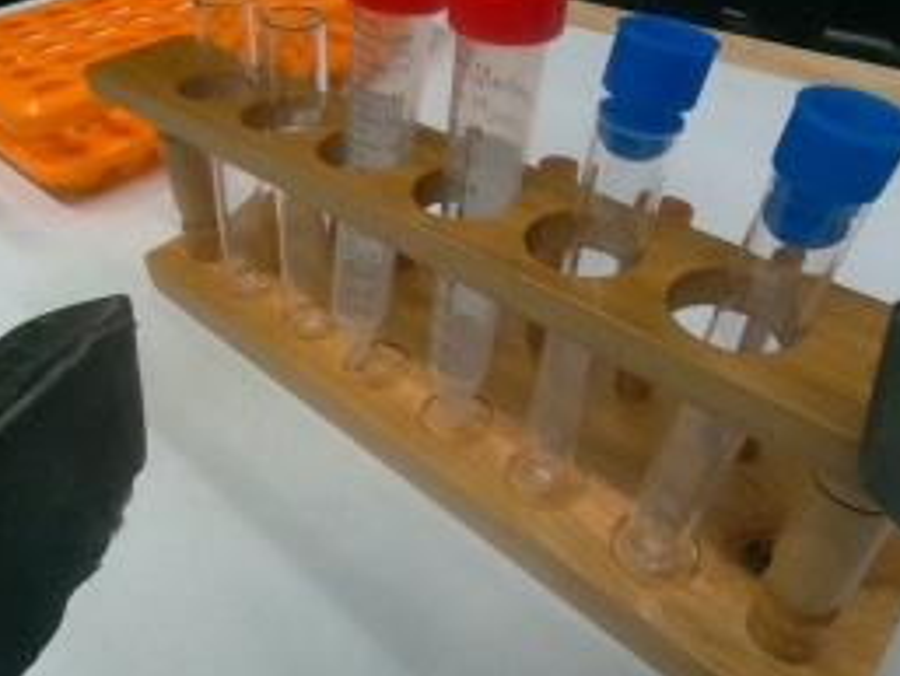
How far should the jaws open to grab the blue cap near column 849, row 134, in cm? 1.4 cm.
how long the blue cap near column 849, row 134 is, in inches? 0.9 in.
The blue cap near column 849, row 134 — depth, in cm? 9.8 cm.
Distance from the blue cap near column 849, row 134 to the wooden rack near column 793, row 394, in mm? 38 mm.
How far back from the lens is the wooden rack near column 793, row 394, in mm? 112 mm.
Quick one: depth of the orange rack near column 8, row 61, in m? 0.340 m.
